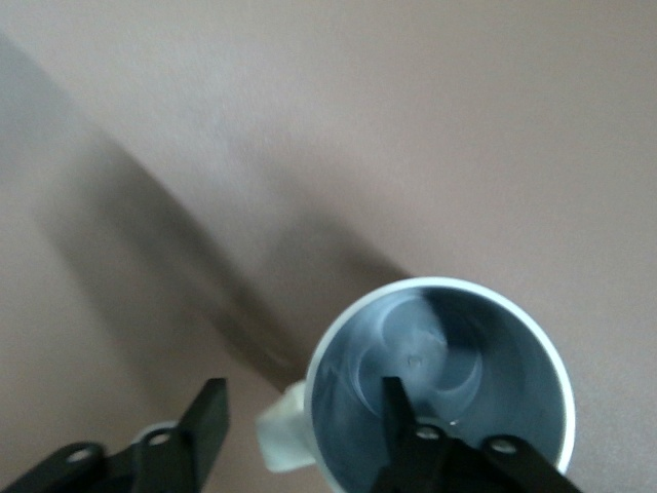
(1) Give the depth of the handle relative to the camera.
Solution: 19.2 centimeters
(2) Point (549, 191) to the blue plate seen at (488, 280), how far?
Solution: There isn't a blue plate in this view.
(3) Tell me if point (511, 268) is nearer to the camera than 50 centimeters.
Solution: yes
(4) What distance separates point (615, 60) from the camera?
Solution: 21.5 centimeters
